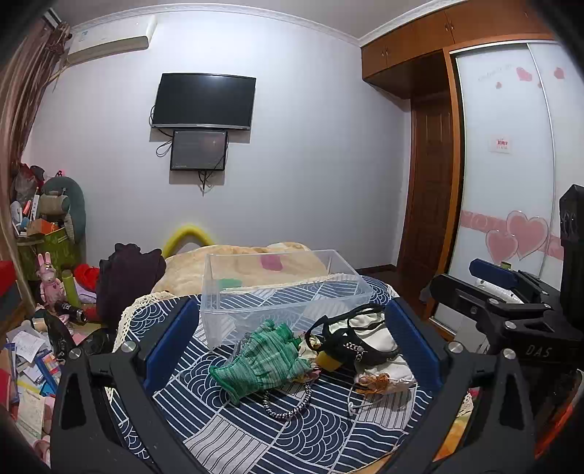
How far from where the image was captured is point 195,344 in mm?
278

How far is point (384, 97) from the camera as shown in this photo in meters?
1.89

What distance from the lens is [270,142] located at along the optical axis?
1.59 m

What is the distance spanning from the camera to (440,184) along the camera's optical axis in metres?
1.76

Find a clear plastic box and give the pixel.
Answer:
[281, 288]

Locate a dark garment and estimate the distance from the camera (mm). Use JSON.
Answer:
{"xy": [128, 281], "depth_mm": 616}

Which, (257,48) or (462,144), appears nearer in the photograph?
(462,144)

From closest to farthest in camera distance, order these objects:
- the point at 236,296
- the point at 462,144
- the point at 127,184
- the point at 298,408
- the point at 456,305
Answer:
the point at 456,305 → the point at 298,408 → the point at 236,296 → the point at 462,144 → the point at 127,184

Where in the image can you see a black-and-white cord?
(288,405)

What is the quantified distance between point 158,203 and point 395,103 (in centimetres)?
248.3

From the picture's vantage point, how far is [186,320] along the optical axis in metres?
0.09

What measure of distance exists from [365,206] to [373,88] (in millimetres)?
1241

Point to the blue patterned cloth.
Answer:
(292, 434)

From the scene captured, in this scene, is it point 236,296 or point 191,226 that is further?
point 191,226

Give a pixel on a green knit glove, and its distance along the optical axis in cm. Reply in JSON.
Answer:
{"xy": [263, 359], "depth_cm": 22.2}

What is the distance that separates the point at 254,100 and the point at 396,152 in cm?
154.1

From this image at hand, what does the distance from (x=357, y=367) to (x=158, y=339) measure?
0.818 feet

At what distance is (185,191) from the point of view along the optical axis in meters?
1.45

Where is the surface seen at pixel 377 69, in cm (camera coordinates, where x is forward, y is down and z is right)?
(153.0, -152.5, 78.5)

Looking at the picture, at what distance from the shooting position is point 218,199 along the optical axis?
1556 mm

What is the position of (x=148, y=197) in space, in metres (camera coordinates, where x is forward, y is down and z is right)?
(1.339, -0.273, -1.022)

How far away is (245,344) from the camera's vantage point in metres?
0.26

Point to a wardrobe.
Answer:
(511, 164)
